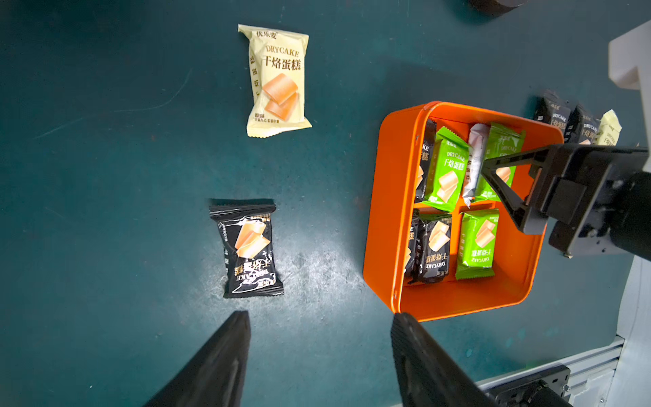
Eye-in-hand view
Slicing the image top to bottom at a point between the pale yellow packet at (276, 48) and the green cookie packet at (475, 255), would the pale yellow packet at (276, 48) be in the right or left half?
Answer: Left.
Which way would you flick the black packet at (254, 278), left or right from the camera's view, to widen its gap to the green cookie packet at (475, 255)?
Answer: Left.
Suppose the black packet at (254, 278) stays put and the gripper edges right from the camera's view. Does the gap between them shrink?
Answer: No.
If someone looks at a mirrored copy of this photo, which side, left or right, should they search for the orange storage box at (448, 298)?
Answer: Left.
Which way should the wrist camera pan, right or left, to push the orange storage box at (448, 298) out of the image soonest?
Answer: Left.
